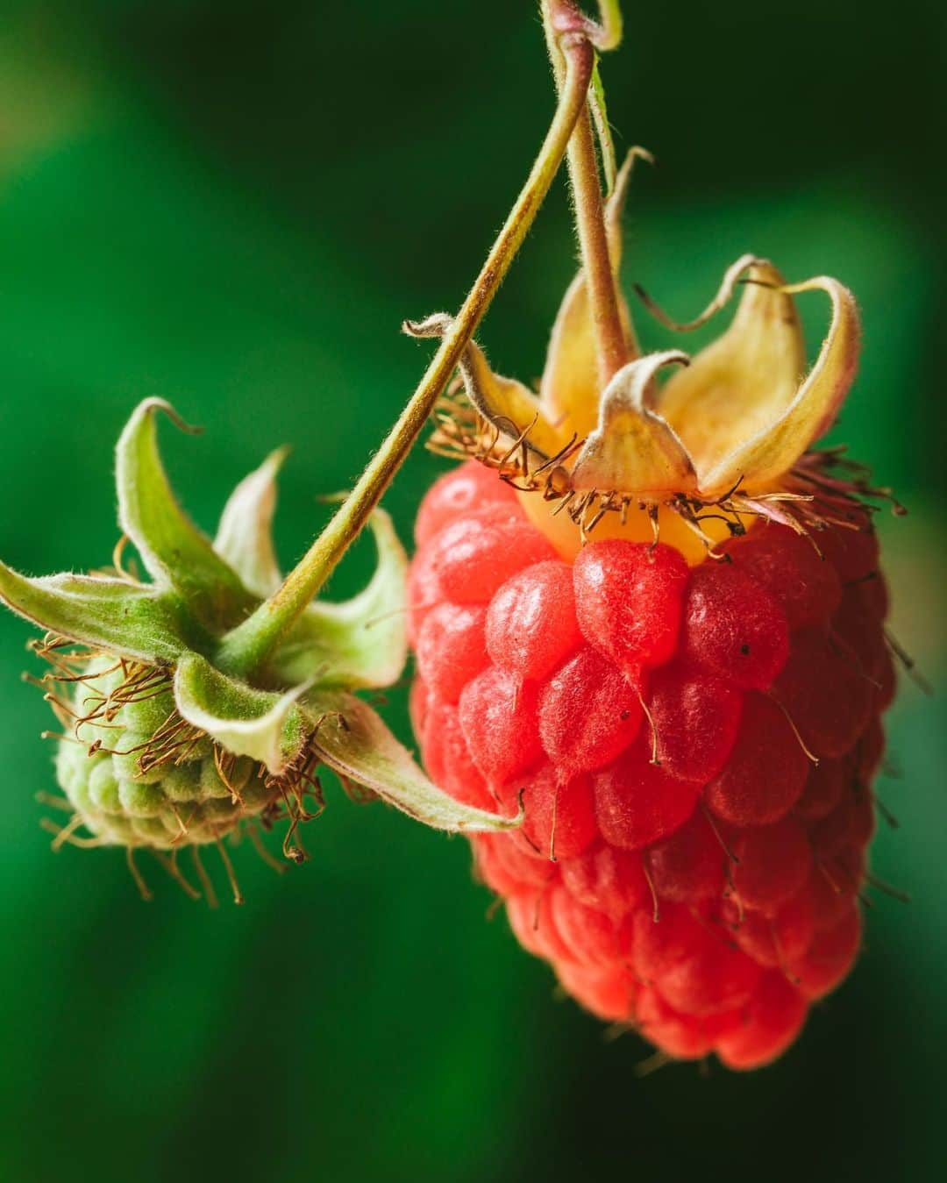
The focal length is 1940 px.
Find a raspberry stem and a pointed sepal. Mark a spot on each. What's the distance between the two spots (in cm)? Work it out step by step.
Raspberry stem: at (433, 383), depth: about 7.1 cm
Pointed sepal: at (761, 383), depth: about 8.4 cm
Offset across the image: about 1.4 cm
Depth offset = 8.4 - 7.1 = 1.3 cm
Distance = sqrt(offset across the image^2 + depth offset^2) = sqrt(1.4^2 + 1.3^2) = 1.9 cm
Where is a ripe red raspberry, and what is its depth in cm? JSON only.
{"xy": [661, 756], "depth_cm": 7.3}
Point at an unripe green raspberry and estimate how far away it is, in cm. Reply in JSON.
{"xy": [153, 785], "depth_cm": 7.8}
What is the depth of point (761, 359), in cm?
8.4
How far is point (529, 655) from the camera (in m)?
0.074
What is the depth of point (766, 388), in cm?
8.4
